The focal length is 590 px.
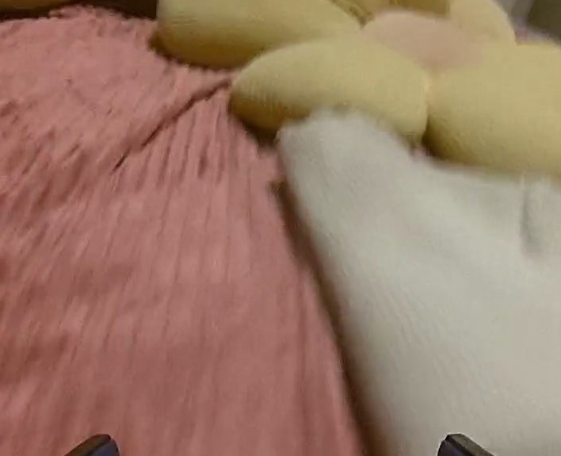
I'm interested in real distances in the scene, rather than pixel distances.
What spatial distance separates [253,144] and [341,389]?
0.22 metres

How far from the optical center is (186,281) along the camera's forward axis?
11.48 inches

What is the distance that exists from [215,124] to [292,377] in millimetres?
255

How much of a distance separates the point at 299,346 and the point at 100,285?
0.10 meters

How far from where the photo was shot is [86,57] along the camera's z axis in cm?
52.3

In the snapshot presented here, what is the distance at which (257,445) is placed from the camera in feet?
0.71

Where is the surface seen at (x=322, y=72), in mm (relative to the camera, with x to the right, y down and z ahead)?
(31, -114, 424)

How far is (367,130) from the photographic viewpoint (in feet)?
1.25

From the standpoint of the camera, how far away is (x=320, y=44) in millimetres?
454

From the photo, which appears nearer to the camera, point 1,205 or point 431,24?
point 1,205

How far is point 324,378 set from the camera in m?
0.25

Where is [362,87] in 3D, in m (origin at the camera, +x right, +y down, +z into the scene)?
(0.059, -0.103, 0.425)

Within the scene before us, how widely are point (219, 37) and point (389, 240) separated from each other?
12.16 inches

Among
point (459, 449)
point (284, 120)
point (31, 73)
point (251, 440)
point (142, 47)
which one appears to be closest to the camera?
point (459, 449)

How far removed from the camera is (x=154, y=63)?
0.54 metres

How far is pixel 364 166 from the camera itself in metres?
0.35

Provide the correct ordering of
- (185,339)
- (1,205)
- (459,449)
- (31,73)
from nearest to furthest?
(459,449)
(185,339)
(1,205)
(31,73)

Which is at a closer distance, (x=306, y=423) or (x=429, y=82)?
(x=306, y=423)

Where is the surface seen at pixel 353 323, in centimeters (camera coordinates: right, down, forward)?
(3.3, 4.3, 26.3)

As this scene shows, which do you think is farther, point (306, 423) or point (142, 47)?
point (142, 47)

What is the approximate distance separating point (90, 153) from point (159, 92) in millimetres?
129

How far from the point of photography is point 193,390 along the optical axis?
0.775 ft

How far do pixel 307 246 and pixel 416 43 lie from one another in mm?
339
